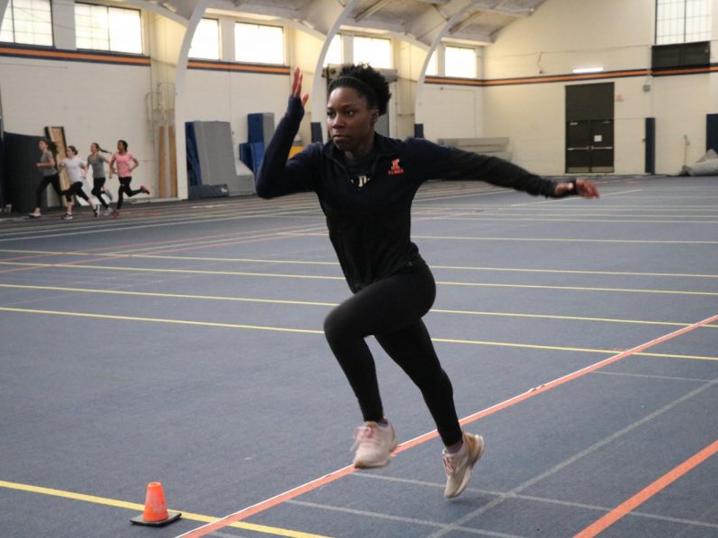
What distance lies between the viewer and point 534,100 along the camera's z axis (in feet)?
139

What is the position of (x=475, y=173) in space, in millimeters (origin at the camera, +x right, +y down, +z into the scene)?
(481, -396, 4037)

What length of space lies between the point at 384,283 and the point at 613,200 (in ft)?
70.8

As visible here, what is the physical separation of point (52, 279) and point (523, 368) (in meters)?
7.42

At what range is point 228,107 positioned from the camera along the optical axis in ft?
106

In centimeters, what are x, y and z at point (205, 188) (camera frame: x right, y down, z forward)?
(-493, -257, 3127)

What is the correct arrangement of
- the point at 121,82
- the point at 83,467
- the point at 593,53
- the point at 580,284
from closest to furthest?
the point at 83,467 < the point at 580,284 < the point at 121,82 < the point at 593,53

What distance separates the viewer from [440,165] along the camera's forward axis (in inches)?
159

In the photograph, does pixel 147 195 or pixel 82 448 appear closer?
pixel 82 448

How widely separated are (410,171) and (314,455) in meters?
1.63

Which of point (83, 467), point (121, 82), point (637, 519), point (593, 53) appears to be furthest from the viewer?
point (593, 53)

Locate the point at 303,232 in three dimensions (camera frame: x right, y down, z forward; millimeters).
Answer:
(-1005, -662, 17754)

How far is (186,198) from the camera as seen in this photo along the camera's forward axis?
30583mm

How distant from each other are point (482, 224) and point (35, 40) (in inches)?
567

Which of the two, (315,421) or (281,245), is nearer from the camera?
(315,421)

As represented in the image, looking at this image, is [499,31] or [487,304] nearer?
[487,304]

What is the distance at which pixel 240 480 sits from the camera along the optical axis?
4.50 meters

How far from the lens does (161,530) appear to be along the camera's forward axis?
3.88 m

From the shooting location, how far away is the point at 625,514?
3.91 metres

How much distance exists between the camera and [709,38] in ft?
122

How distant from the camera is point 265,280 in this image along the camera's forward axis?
37.9ft

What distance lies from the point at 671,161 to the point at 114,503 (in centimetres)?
3826

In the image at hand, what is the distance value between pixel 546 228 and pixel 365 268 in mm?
13758
